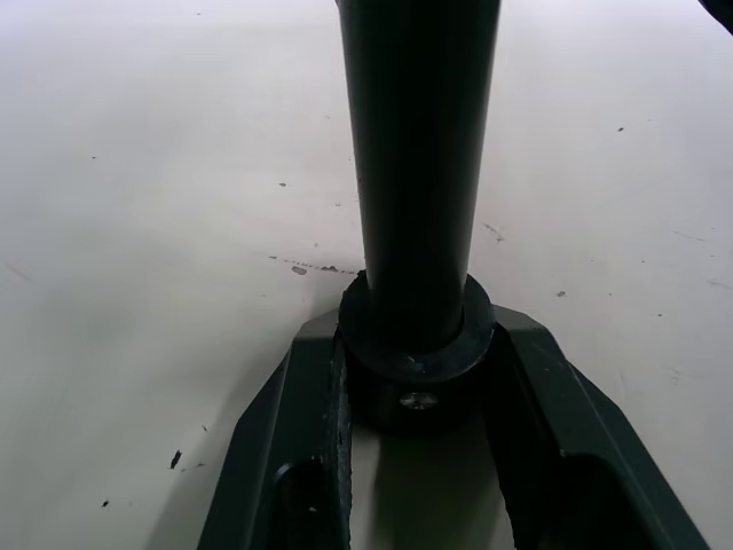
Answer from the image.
<question>Estimate the distance between the camera and the point at (83,421). Use cm. Answer in a sentence.</question>
<answer>In camera coordinates, the point at (83,421) has a depth of 9.4 centimetres.</answer>
<question>Which is closer to the camera if you compare the point at (344,364) and the point at (615,311)? Answer in a sentence.</question>
<answer>Between the point at (344,364) and the point at (615,311), the one more in the foreground is the point at (344,364).</answer>
<question>What's the camera depth reading for the point at (105,528) in cm? Tell me briefly.</question>
<answer>The point at (105,528) is at a depth of 8.1 centimetres.</answer>
<question>what depth is the point at (75,466) at
Use cm. Answer in a sentence.</question>
<answer>The distance from the camera to the point at (75,466) is 8.8 centimetres.</answer>
<question>I'd like the distance from the camera to the point at (628,392). Use cm. Answer in a sentence.</question>
<answer>From the viewpoint of this photo, the point at (628,392) is 9.5 centimetres away.</answer>
